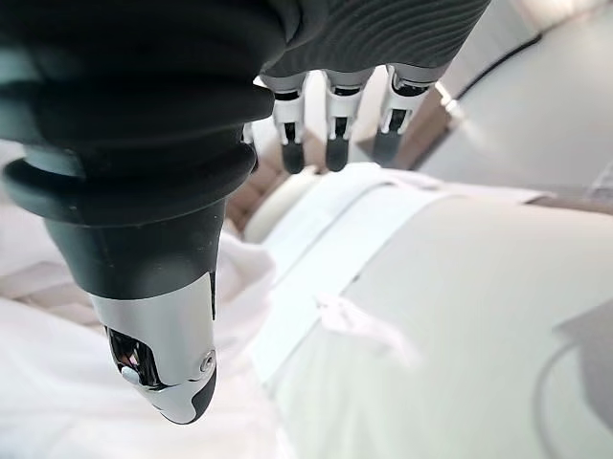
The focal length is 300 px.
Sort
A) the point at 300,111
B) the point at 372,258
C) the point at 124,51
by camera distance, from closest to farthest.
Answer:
the point at 124,51 → the point at 300,111 → the point at 372,258

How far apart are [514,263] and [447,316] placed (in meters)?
0.113

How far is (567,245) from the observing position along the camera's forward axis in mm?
388

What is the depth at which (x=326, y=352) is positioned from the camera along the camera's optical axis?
56.0 cm

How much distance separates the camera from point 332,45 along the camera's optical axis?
3.37 inches

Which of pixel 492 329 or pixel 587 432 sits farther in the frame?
pixel 492 329

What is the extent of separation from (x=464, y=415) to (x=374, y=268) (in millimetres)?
346

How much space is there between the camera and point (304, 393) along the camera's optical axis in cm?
52.7

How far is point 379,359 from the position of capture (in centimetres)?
45.7

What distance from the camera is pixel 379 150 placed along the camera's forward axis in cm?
17.6

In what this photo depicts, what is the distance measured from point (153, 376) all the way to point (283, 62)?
93 mm

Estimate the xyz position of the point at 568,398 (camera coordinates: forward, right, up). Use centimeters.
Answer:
(27.9, 25.5, -14.5)

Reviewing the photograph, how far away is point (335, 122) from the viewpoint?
0.525ft

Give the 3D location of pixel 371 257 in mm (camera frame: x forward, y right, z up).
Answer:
(687, 176, -33)

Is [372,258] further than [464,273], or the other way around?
[372,258]

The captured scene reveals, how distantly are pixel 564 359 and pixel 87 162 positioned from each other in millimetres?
413

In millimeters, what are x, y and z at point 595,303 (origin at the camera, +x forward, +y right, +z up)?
(313, 313, -63)

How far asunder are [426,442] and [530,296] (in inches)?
8.25

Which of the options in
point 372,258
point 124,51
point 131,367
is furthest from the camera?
point 372,258

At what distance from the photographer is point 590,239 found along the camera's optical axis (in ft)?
1.238

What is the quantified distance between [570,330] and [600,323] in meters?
0.025

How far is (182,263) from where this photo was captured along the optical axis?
0.062 meters
